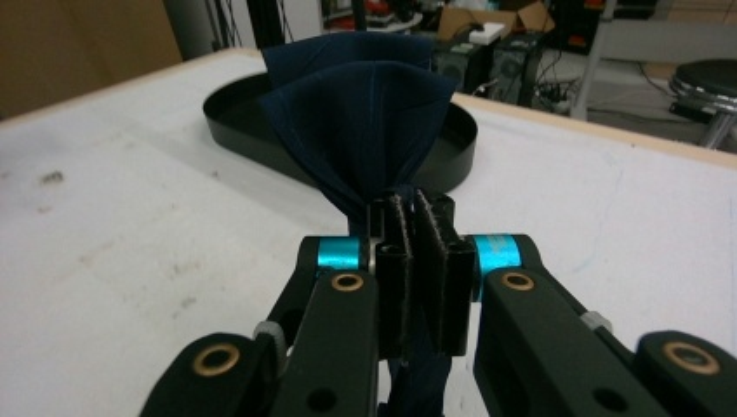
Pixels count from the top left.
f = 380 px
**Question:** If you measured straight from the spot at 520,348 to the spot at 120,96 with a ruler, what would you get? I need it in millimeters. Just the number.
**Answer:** 607

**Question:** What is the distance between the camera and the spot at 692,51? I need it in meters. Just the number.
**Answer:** 1.427

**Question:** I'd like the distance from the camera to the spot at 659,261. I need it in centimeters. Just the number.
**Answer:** 23.8

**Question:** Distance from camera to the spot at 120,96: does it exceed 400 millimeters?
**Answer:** Yes.

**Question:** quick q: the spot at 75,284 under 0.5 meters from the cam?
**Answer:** Yes.

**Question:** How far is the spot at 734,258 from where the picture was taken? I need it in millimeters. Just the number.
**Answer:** 237

